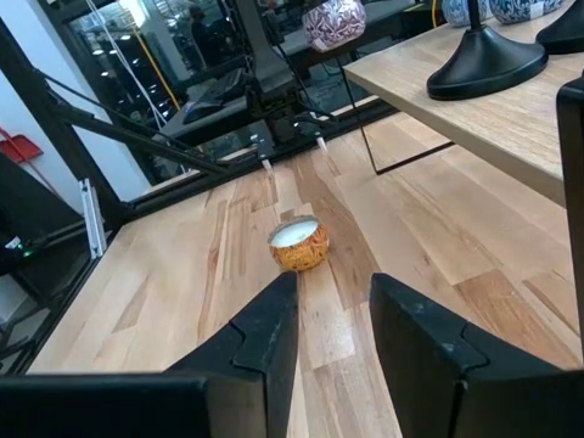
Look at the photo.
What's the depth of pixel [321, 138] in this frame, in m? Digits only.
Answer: 0.73
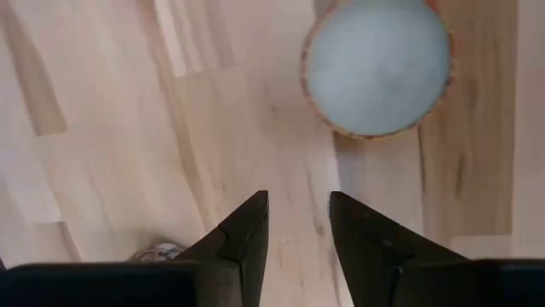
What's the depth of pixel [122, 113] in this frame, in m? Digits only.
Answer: 0.18
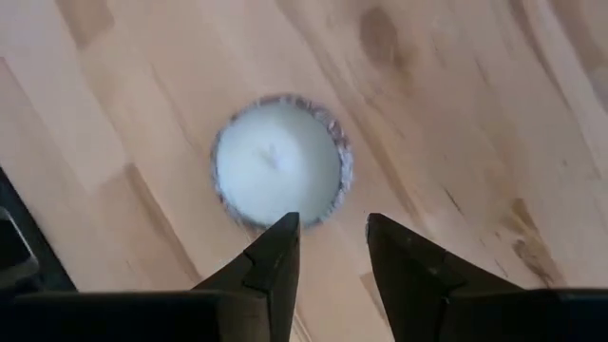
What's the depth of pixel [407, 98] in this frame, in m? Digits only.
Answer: 0.15
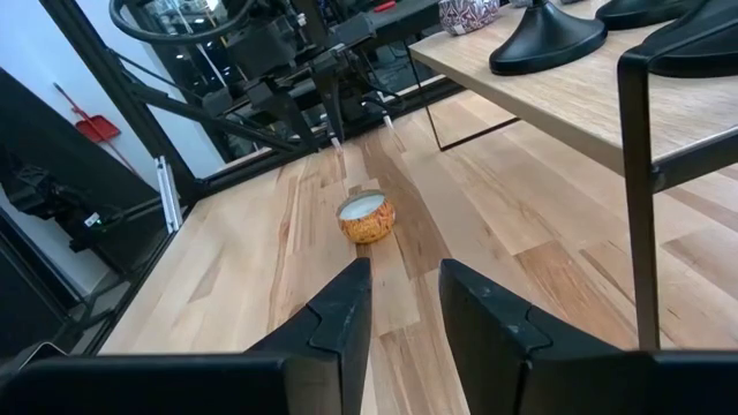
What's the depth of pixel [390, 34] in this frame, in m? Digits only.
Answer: 1.03
